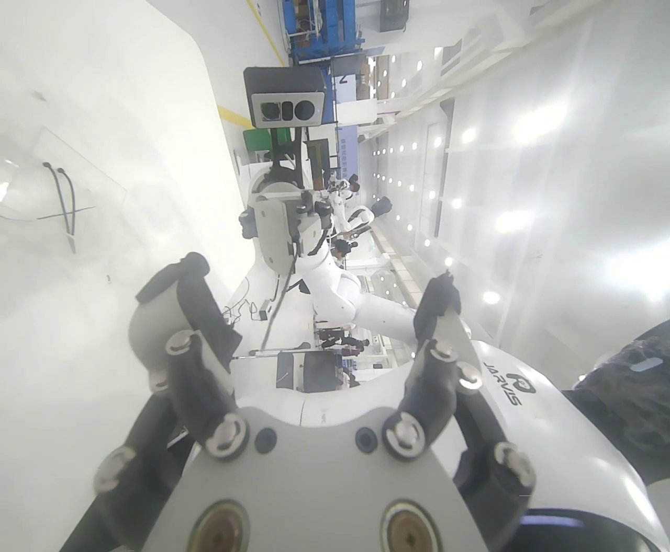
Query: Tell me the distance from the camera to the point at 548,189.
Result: Roughly 3.13 m.
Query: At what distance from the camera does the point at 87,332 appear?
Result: Roughly 0.25 m.
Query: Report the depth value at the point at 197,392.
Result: Roughly 0.07 m.
